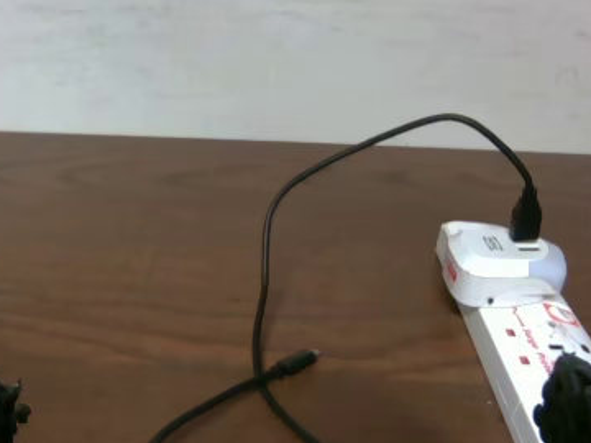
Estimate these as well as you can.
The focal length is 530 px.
In this picture, how far from the camera is pixel [191, 345]? Tell me briefly.
Roughly 0.331 m from the viewpoint.
In this picture, how far from the camera is pixel [460, 61]? Tell me briefly.
It's roughly 0.564 m from the lens.
Pixel [435, 264] farther than pixel [473, 350] by? Tell me briefly.
Pixel [435, 264] is farther by 0.076 m.
is pixel [343, 53] further away than 0.3 m from cam
Yes or no?
yes
